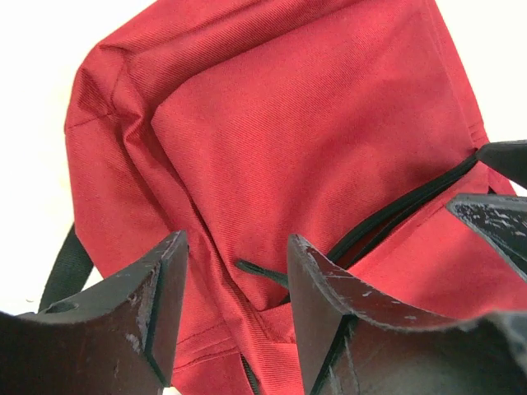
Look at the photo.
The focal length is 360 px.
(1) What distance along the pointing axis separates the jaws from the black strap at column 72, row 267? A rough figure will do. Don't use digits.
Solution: Four centimetres
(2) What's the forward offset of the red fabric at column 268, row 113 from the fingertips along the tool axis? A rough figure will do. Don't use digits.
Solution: Ten centimetres
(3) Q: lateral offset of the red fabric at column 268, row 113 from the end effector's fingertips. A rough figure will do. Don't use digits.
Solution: Right by two centimetres
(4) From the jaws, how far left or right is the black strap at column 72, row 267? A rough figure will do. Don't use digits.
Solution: Left by eleven centimetres
